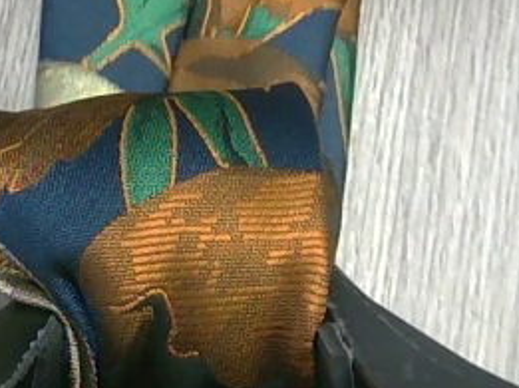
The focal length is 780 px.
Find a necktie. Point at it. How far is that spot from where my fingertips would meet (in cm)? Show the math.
Where the fingertips would meet: pixel (199, 251), depth ≈ 14.9 cm
Necktie: pixel (156, 205), depth ≈ 9.5 cm
Forward = object depth - fingertip depth = 9.5 - 14.9 = -5.4 cm
Right of the fingertips ≈ -0.4 cm
Down from the fingertips ≈ -1.2 cm
Distance = √(forward² + right² + down²) = √((-5.4)² + (-0.4)² + (-1.2)²) = 5.5 cm
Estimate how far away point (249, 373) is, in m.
0.10
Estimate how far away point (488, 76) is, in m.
0.17
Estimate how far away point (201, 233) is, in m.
0.09
